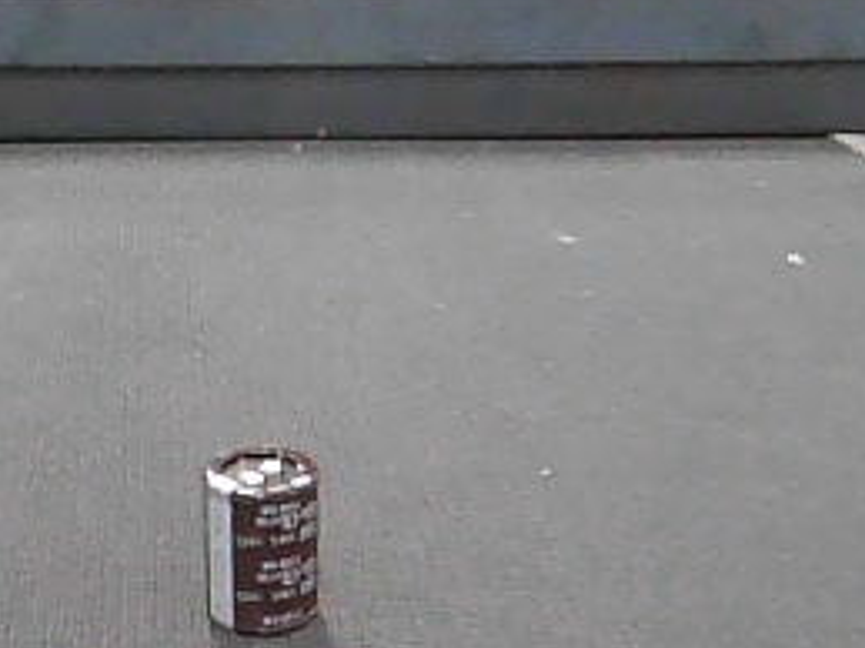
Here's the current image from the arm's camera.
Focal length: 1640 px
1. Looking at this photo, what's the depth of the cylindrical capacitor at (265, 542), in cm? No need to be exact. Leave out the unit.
42
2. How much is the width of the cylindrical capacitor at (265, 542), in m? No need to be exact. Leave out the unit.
0.03
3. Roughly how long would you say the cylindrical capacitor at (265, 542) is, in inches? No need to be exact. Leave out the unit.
2
